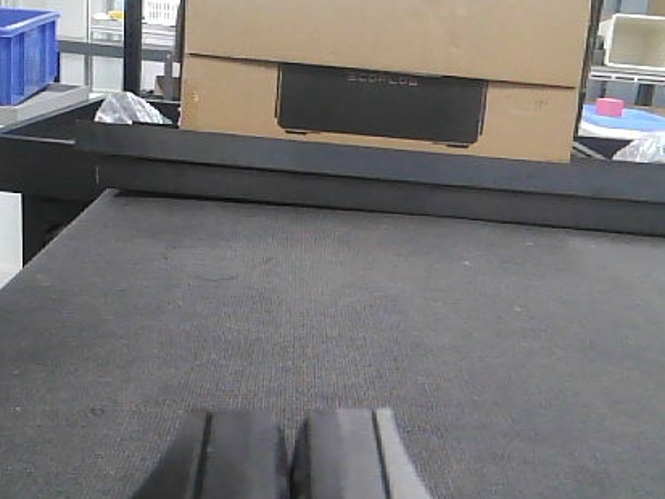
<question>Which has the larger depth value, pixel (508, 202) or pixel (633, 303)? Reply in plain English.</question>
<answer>Pixel (508, 202) is the more distant one.</answer>
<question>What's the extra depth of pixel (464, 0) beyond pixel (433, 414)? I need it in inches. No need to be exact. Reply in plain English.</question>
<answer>I'd say 16 inches.</answer>
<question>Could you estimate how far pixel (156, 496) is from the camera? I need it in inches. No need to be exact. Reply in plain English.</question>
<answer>3 inches.</answer>
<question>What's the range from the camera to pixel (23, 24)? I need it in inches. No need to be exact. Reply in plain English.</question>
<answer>Its depth is about 50 inches.</answer>
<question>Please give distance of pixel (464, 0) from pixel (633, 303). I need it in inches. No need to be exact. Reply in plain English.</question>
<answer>Close to 15 inches.</answer>
